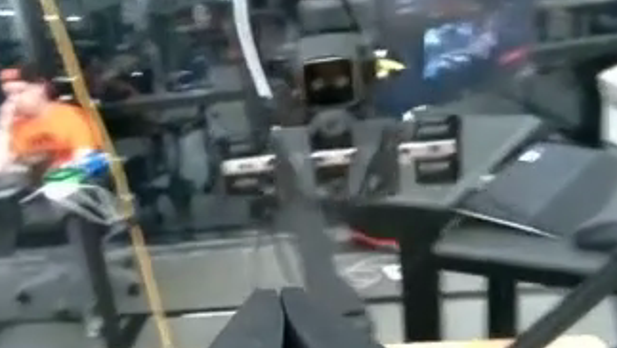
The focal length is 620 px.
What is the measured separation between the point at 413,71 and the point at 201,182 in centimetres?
274.6

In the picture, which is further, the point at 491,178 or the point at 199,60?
the point at 199,60

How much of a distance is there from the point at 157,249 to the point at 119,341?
1040 millimetres

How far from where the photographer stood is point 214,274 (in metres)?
3.22

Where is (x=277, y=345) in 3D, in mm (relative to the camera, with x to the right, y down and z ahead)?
(-4, 22, 80)

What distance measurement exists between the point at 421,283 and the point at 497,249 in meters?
0.13

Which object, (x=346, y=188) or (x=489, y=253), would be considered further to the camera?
(x=489, y=253)

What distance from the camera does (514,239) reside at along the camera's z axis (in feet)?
3.45

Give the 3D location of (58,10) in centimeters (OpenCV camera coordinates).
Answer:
(-141.2, -92.4, 336.2)

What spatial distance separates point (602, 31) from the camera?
3565 mm

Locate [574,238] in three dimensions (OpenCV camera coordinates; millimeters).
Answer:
(404, 101, 1019)

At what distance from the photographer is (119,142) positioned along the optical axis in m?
3.54

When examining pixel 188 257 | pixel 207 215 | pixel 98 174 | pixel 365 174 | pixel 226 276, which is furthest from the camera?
pixel 207 215

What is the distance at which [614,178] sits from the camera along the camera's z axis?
1.24 meters

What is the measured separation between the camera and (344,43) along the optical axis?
0.46 metres

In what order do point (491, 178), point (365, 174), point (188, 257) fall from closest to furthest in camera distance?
point (365, 174), point (491, 178), point (188, 257)

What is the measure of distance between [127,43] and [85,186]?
149.4 centimetres

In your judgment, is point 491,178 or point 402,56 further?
point 491,178

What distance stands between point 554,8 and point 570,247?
284.8cm

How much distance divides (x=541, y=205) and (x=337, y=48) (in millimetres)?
768

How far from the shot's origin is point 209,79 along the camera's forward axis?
138.45 inches

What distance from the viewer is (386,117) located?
0.47m

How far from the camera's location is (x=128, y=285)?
121.66 inches
